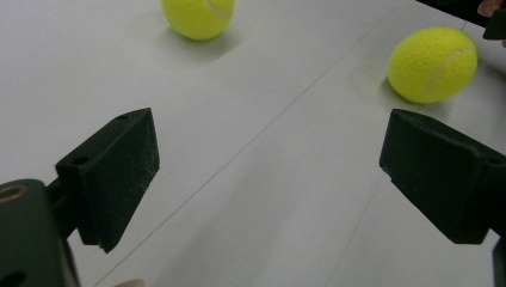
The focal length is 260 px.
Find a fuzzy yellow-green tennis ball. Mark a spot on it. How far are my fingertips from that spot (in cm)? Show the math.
Where the fingertips would meet: at (264, 132), depth ≈ 10.8 cm
Fuzzy yellow-green tennis ball: at (432, 63), depth ≈ 20.9 cm
Forward = object depth − fingertip depth = 20.9 − 10.8 = 10.1 cm
Right of the fingertips ≈ 14.2 cm
Down from the fingertips ≈ -6.0 cm
Total distance = √(forward² + right² + down²) = √(10.1² + 14.2² + (-6.0)²) = 18.4 cm
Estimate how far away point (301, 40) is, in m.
0.289
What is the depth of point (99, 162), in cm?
6.6
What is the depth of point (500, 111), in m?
0.270
